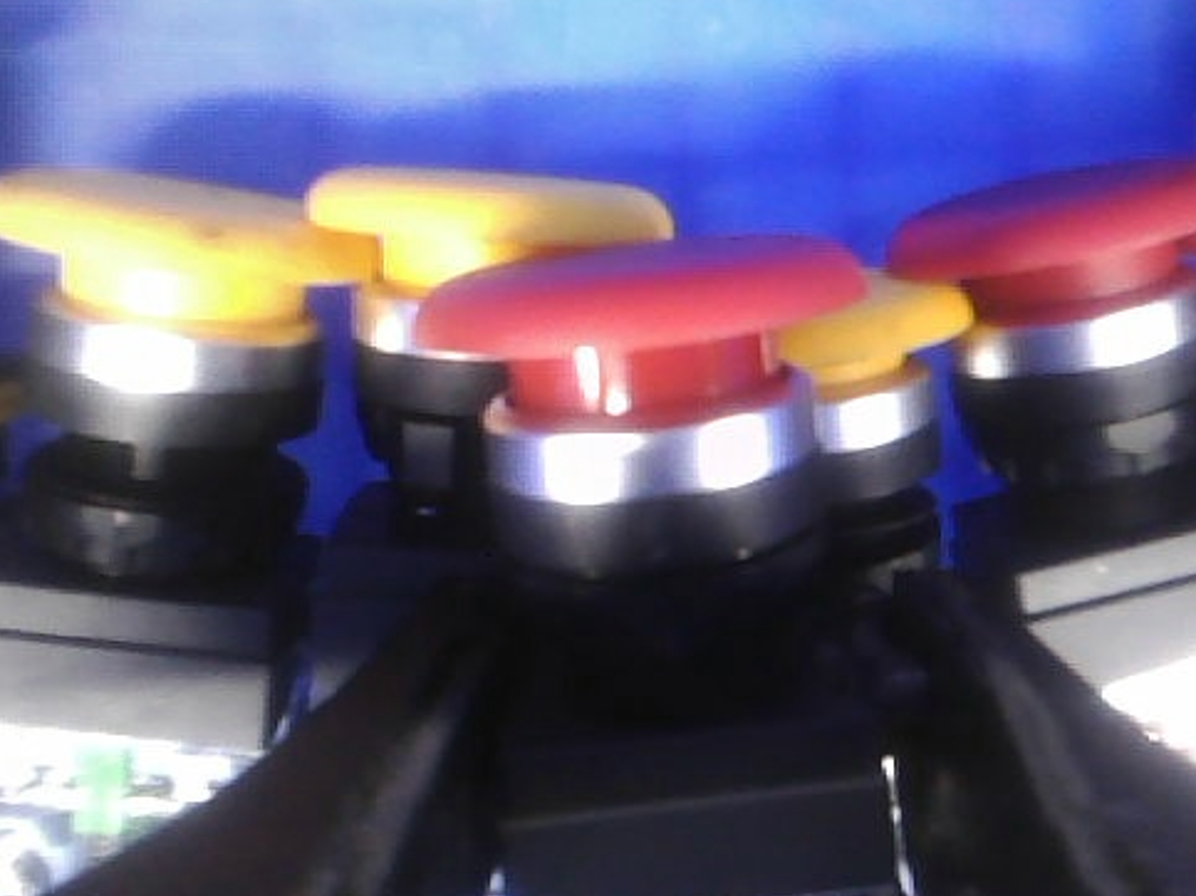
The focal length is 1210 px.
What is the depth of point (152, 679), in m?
0.126
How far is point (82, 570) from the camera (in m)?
0.127
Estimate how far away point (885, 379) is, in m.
0.132
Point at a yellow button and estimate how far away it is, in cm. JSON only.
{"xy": [442, 226], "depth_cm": 12.1}
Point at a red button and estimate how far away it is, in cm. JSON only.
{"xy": [1058, 238], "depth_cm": 12.6}
